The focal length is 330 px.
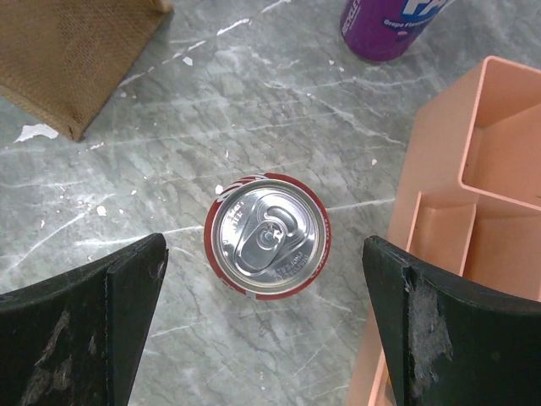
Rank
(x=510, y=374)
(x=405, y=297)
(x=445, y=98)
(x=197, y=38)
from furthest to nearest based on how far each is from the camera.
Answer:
(x=197, y=38), (x=445, y=98), (x=405, y=297), (x=510, y=374)

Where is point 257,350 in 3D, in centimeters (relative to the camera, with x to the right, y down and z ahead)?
(-1.5, 11.8, 26.1)

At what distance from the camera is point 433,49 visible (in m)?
0.29

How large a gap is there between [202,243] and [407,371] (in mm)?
193

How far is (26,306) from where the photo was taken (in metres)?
0.06

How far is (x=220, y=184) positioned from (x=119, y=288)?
0.17 m

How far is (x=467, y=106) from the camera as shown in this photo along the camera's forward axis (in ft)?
0.67

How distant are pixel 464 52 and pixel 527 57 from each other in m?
0.06

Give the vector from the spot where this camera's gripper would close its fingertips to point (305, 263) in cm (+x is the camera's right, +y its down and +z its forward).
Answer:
(1.7, 1.3, 0.7)

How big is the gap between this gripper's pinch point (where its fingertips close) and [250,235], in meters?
0.01

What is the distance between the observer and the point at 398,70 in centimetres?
28.8

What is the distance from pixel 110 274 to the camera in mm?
96

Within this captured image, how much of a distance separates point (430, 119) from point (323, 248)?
16.0 centimetres

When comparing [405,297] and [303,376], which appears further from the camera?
[303,376]

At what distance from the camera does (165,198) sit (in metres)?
0.27

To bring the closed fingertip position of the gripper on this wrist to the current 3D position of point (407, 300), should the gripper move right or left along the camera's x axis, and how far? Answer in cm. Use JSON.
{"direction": "right", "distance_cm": 4.3}

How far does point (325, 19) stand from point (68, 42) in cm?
20.1

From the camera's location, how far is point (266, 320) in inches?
10.38

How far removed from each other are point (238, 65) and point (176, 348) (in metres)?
0.23

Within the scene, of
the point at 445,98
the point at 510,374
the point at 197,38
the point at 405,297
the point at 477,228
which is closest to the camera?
the point at 510,374

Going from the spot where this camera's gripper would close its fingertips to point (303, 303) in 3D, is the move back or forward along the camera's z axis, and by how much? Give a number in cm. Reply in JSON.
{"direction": "forward", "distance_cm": 11.7}

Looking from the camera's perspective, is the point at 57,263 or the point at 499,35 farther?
the point at 499,35

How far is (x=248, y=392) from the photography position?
0.26 metres

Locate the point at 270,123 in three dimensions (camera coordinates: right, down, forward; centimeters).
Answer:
(-0.5, -6.4, 27.7)

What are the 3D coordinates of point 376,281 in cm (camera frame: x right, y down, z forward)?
(3.9, 3.2, 13.1)

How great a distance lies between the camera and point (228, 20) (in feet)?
0.93

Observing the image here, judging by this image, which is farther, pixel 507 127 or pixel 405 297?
pixel 507 127
